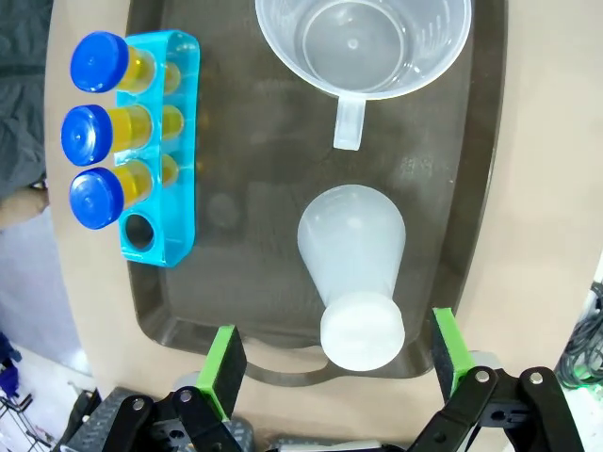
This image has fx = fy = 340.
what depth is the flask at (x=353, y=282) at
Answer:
16.0 cm
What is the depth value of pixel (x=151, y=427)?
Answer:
8.9 cm
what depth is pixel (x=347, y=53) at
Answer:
22.8 cm
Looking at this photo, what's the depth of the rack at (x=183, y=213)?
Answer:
25.6 cm
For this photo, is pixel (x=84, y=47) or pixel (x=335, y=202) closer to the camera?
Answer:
pixel (x=84, y=47)
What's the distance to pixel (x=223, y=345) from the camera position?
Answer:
12.7 cm
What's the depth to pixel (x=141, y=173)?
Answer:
20.3 cm
